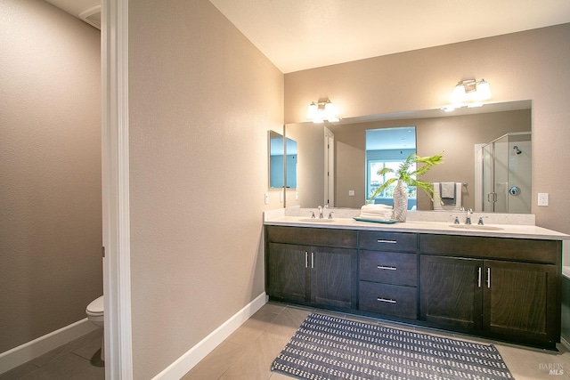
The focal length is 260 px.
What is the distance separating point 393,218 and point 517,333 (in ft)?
3.99

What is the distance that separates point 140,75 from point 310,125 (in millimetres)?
2010

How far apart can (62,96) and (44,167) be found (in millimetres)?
583

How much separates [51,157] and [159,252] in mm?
1303

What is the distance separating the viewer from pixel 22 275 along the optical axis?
1.82 m

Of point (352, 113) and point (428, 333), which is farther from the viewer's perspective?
point (352, 113)

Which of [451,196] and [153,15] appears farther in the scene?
[451,196]

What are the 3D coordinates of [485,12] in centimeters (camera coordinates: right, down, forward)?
(160, -142, 204)

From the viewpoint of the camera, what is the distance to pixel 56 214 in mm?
2008

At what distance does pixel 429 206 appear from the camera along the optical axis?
262cm

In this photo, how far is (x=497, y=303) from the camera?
1952mm

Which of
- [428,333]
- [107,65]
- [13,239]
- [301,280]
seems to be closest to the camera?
[107,65]

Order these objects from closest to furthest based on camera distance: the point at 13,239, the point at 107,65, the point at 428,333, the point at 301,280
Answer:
the point at 107,65
the point at 13,239
the point at 428,333
the point at 301,280

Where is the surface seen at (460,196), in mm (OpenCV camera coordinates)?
(1740, 62, 2543)

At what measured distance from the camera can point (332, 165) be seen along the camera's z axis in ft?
9.81

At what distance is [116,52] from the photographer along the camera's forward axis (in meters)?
1.29

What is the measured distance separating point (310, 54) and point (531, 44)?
1977 mm

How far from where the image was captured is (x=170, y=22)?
1596mm

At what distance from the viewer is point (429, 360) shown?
1752 millimetres

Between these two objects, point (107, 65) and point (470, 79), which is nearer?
point (107, 65)

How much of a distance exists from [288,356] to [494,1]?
9.87ft

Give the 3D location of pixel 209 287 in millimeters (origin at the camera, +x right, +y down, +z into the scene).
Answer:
(-567, 738, 1937)

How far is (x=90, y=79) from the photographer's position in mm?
2201
